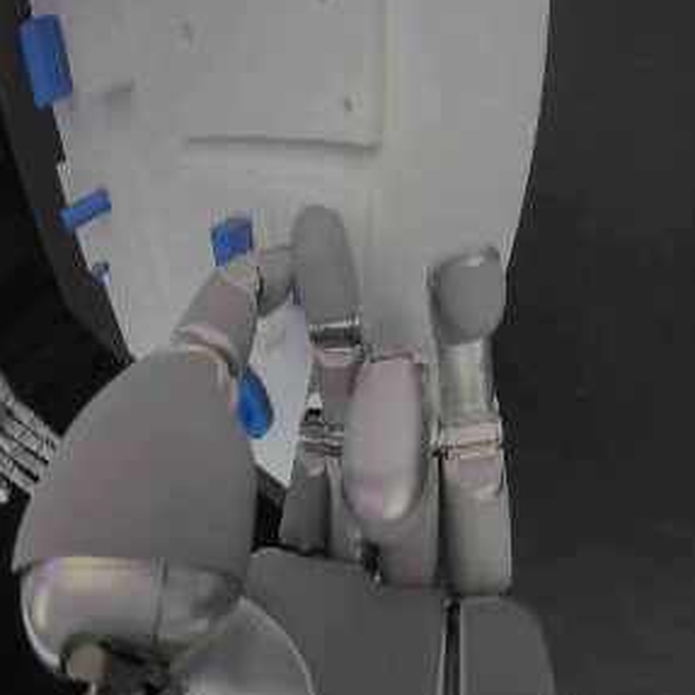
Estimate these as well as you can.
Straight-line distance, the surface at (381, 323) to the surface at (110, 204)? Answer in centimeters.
21 centimeters.
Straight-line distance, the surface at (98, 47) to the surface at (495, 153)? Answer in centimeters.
22 centimeters.
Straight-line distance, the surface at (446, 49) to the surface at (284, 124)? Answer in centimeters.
6 centimeters.
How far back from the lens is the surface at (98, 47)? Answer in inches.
5 inches.
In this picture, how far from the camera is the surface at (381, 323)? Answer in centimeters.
14 centimeters.
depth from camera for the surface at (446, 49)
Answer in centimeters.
8 centimeters.
